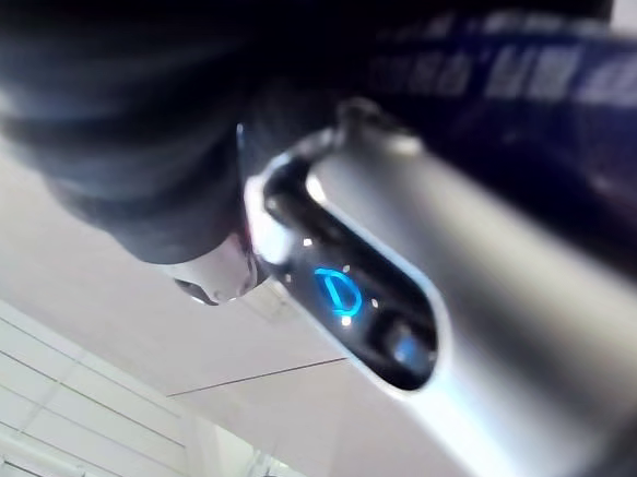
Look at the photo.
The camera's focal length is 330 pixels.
Q1. Pixel <226, 164> closer than pixel <221, 253>?
A: No
B: Yes
A1. B: Yes

Q2. What's the range from the camera to pixel <620, 285>?
A: 1.6 inches
B: 2.9 inches
A2. B: 2.9 inches

Q3. I need the actual distance from pixel <81, 148> to pixel <620, 285>, not the on-screen one.
A: 4.4 inches
B: 8.5 inches
C: 2.3 inches
A3. A: 4.4 inches

Q4. please estimate depth for pixel <320, 275>
A: 1.3 inches
B: 2.4 inches
C: 0.7 inches
D: 0.3 inches
A4. B: 2.4 inches

